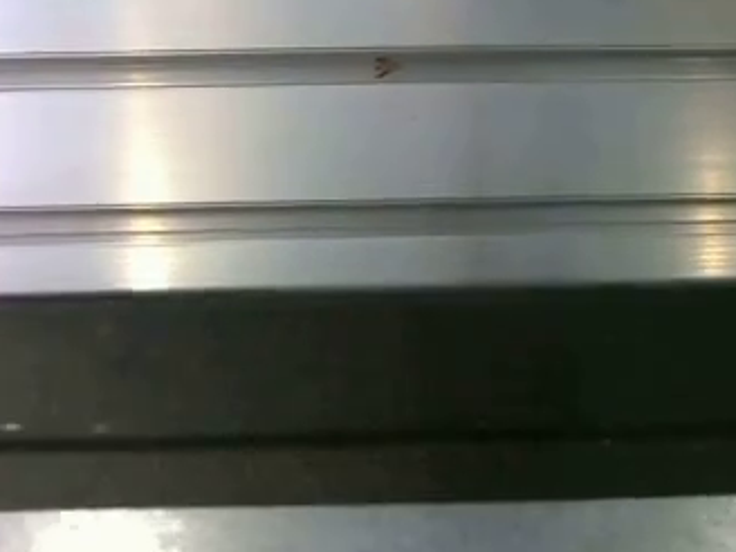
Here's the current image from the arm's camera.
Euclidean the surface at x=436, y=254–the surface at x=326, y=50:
6.1cm
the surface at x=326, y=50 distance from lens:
23.6cm
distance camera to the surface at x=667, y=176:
23.2cm
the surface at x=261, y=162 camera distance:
23.6cm
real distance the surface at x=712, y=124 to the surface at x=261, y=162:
12.0cm
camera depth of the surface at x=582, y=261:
23.2cm
